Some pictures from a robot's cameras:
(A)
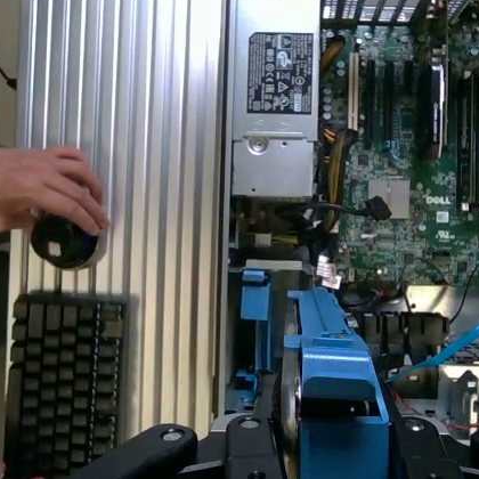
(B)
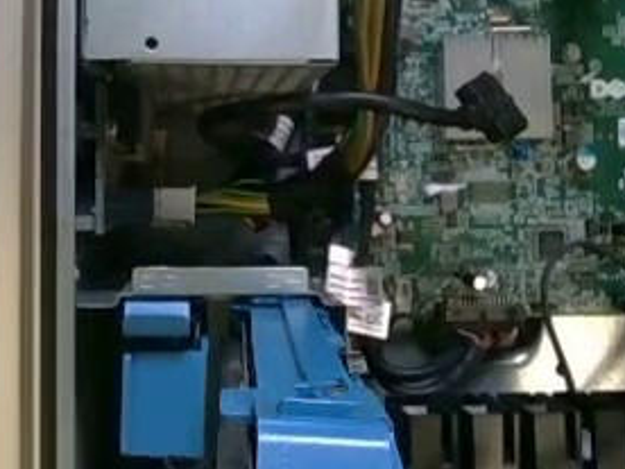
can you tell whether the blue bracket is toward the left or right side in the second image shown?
left

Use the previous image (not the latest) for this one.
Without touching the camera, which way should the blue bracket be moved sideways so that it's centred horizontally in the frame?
left

